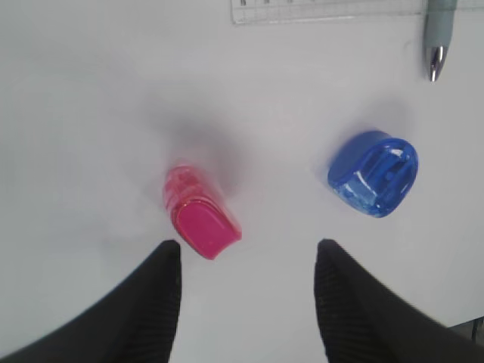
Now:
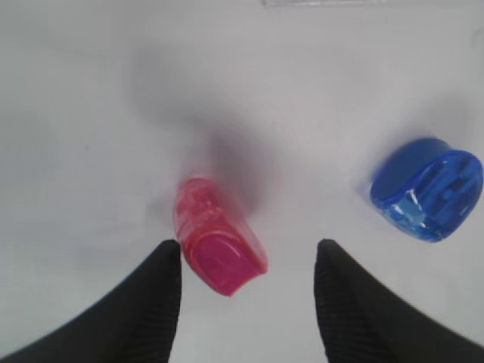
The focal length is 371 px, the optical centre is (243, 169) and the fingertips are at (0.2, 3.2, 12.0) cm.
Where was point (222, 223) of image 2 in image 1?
[202, 195]
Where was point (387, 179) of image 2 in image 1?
[340, 164]
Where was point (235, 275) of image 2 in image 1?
[216, 241]
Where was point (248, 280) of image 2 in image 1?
[227, 245]
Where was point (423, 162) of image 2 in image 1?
[366, 148]
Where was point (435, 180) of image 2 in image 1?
[377, 163]
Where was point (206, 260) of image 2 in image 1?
[190, 225]
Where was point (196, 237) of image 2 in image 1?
[180, 206]
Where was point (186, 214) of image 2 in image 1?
[173, 190]
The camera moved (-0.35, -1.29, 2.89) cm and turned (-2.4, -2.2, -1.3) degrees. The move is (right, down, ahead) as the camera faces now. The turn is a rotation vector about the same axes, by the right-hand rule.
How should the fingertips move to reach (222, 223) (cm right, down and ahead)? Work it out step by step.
Same point in image 1: (202, 195)
Lens distortion: small
With the camera's turn undone = (202, 195) rotated by (2.4, 2.2, 1.3) degrees = (216, 179)
Disparity in y = 179 − 223 = -44 px
Pixels from centre = 179 − 169 = 10 px
Depth = (focal length × move down − pixels from centre × move ahead) / disparity = (371 × (-1.29) − 10 × 2.89) / (-44) = (-478.59 − 28.9) / (-44) = -507.49 / (-44) = 11.5 cm
Right of the camera = (x − centre x) × depth / focal length = (222 − 243) × 11.5 / 371 = -0.7 cm
Down from the camera = (y − centre y) × depth / focal length = (223 − 169) × 11.5 / 371 = 1.7 cm
From the fingertips = (right, down, depth) − fingertips = (-0.7, 1.7, 11.5) − (0.2, 3.2, 12.0) = (-0.9, -1.5, -0.5) cm
Is that point where the fingertips would close? maybe
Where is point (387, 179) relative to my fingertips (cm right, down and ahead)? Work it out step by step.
Same point in image 1: (340, 164)
Lens distortion: small
With the camera's turn undone = (340, 164) rotated by (2.4, 2.2, 1.3) degrees = (356, 151)
Disparity in x = 356 − 387 = -31 px
Pixels from centre = 356 − 243 = 113 px
Depth = (focal length × move right − pixels from centre × move ahead) / disparity = (371 × (-0.35) − 113 × 2.89) / (-31) = (-129.85 − 326.57) / (-31) = -456.42 / (-31) = 14.7 cm
Right of the camera = (x − centre x) × depth / focal length = (387 − 243) × 14.7 / 371 = 5.7 cm
Down from the camera = (y − centre y) × depth / focal length = (179 − 169) × 14.7 / 371 = 0.4 cm
From the fingertips = (right, down, depth) − fingertips = (5.7, 0.4, 14.7) − (0.2, 3.2, 12.0) = (5.5, -2.8, 2.7) cm
Is that point where the fingertips would close? no
